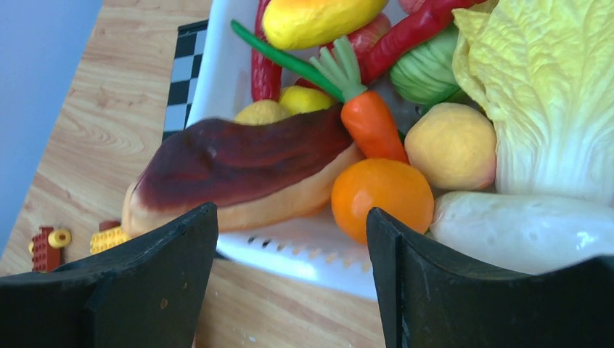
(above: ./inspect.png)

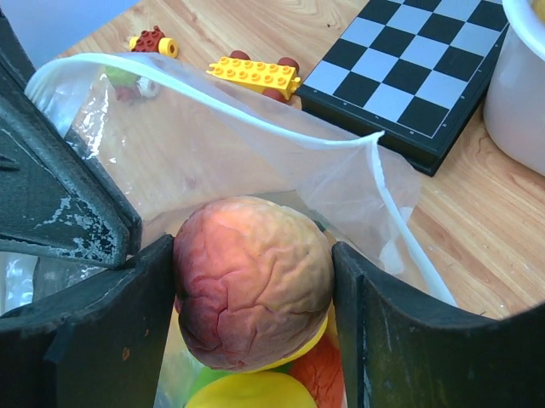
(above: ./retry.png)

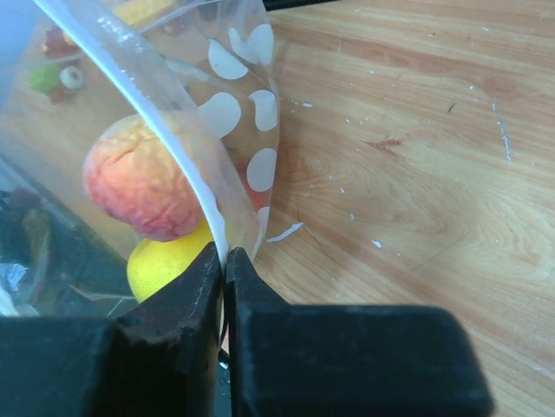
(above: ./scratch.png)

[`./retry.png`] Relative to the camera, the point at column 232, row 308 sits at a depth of 11.6cm.
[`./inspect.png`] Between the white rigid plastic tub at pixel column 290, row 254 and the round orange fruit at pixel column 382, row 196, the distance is 7.9cm.
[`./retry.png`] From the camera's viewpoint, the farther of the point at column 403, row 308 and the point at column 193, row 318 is the point at column 193, row 318.
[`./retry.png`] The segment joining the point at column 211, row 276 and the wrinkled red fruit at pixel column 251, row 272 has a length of 1.3cm.
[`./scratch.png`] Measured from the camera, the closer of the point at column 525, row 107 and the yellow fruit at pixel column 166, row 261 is the yellow fruit at pixel column 166, row 261.
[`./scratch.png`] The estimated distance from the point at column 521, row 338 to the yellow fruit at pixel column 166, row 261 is 20.2cm.
